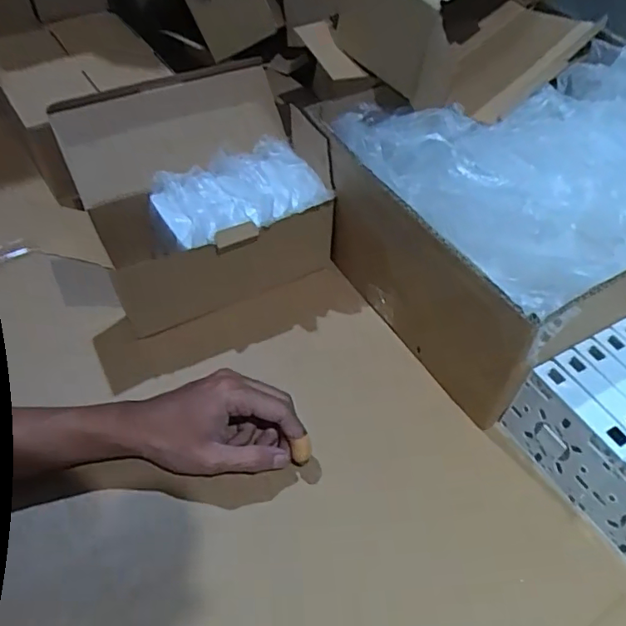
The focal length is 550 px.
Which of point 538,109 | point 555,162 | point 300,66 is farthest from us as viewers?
point 300,66

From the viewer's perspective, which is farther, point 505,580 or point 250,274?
point 250,274

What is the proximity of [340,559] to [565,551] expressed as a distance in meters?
0.170

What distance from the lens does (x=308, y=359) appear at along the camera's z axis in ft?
1.683

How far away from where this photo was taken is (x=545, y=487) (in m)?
0.445

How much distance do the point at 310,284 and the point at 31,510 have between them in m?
0.324

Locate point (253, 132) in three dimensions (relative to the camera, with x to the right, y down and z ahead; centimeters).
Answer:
(-6.1, -18.2, 55.7)

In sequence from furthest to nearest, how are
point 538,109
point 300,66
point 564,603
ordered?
1. point 300,66
2. point 538,109
3. point 564,603

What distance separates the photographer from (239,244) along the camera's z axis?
49.1cm

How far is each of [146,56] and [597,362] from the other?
604 mm

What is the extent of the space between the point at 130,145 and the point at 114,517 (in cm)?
33.2

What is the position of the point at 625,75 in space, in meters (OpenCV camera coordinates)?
(0.288, -0.219, 0.504)

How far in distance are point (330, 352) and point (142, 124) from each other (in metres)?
0.283

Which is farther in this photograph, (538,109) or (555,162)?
(538,109)

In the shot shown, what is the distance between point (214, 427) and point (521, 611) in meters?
0.258

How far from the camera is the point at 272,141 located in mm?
542

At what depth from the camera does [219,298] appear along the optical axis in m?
0.527

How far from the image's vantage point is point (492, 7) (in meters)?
0.591

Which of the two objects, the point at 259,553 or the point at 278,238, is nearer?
the point at 259,553

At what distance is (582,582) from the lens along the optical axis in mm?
398

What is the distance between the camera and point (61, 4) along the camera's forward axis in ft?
2.288

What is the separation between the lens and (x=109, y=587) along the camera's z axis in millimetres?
394

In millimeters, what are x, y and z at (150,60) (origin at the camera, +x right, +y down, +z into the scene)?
(-195, -304, 664)
